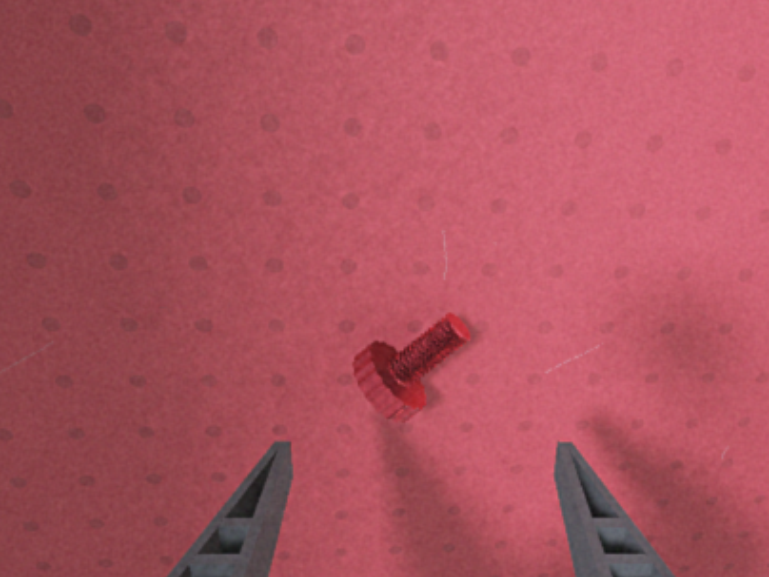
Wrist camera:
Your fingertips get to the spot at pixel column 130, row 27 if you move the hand 79 millimetres to the left, 106 millimetres up and 48 millimetres forward.
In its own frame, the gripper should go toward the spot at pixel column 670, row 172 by 82 millimetres to the right and 59 millimetres up.
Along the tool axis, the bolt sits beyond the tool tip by 47 millimetres.
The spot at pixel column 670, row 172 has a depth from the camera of 214 millimetres.
